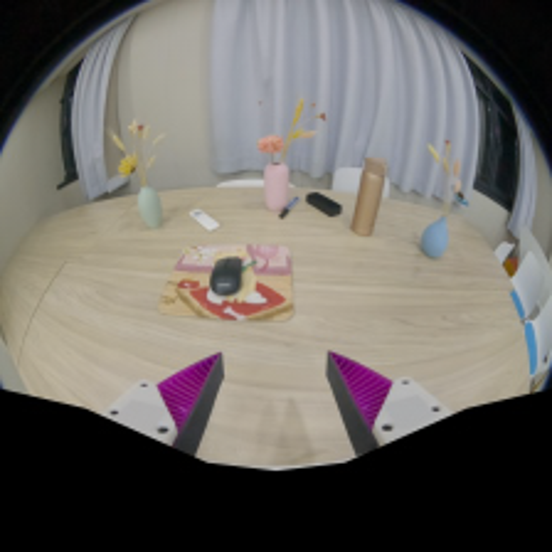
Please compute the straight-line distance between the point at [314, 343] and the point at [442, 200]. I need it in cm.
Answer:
149.6
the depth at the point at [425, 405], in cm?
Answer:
6.6
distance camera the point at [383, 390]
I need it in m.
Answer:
0.094
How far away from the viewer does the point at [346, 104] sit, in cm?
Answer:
76.7
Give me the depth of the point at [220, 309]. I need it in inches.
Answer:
14.6
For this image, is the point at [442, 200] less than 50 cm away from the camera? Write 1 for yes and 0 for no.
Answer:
0
